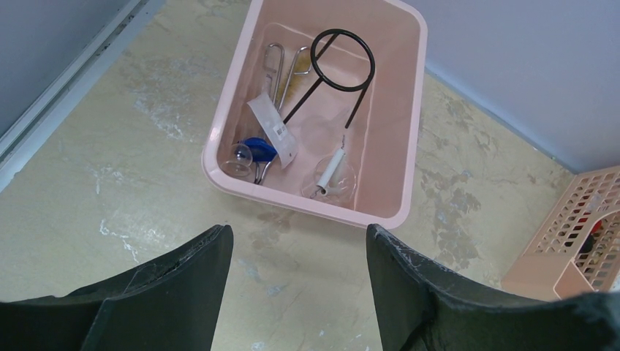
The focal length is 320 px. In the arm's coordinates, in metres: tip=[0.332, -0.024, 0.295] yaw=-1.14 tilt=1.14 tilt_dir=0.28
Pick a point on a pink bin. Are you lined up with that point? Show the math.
Pink bin: pixel (287, 22)
Where the gripper would land, going straight down: (237, 254)
Error right in the image ~ 0.038 m
Error up in the image ~ 0.318 m
Image right, in the arm's axes = (cos(yaw), sin(yaw)) = (cos(-1.14), sin(-1.14)) = (0.418, -0.909)
Image up, in the arm's axes = (-sin(yaw), cos(yaw)) = (0.909, 0.418)
Move = error right * image right + error up * image up = 0.038 * (0.418, -0.909) + 0.318 * (0.909, 0.418) = (0.305, 0.098) m
Goal = tip + move = (0.332, -0.024) + (0.305, 0.098) = (0.637, 0.074) m
Length of the move = sqrt(0.305**2 + 0.098**2) = 0.320 m
Lined up (within 0.02 m)? 0.320 >= 0.02, so no
